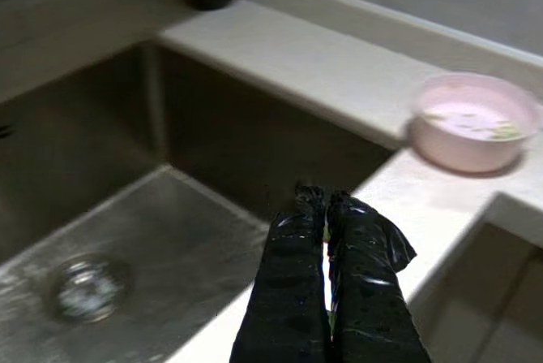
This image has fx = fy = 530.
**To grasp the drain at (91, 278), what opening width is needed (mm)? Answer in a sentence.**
A grasp on the drain at (91, 278) requires a jaw opening of about 100 mm.

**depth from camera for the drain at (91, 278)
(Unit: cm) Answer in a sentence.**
The drain at (91, 278) sits 68.6 cm from the camera.

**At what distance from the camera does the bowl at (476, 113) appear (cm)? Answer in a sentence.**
Seen from the camera, the bowl at (476, 113) lies at a depth of 54.0 cm.

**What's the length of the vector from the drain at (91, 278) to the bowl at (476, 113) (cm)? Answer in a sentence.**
The distance separating the drain at (91, 278) and the bowl at (476, 113) is roughly 49.8 cm.

